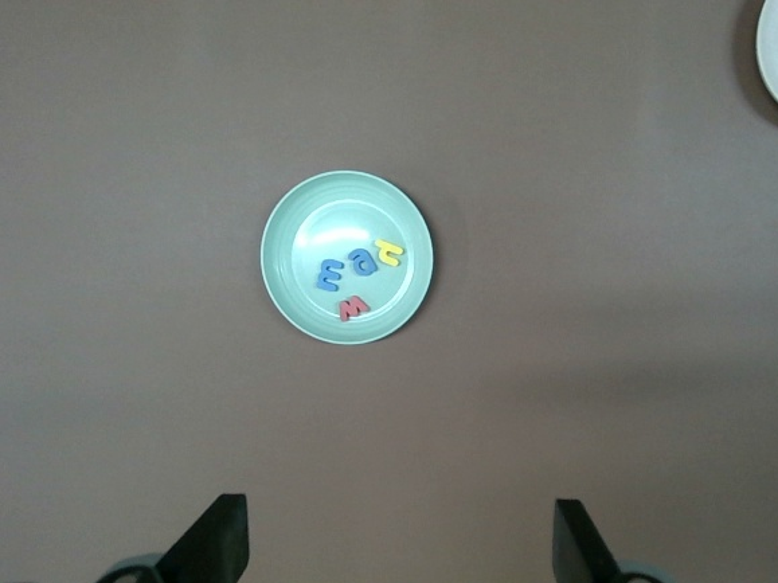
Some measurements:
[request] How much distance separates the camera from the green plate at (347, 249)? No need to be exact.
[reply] 62cm
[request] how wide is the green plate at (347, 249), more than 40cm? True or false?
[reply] False
